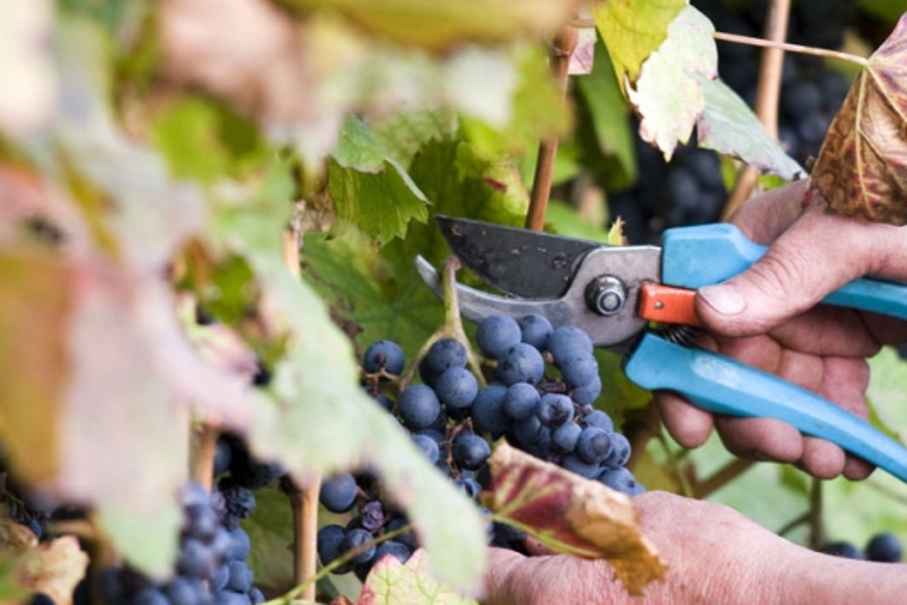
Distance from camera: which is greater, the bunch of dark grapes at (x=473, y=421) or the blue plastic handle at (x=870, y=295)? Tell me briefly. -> The blue plastic handle, I'd say.
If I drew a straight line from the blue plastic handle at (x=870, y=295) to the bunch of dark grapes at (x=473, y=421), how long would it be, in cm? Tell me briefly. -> It comes to 18.5cm.
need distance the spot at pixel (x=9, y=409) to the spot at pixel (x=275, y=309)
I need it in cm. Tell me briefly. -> Somewhere around 8.6cm.
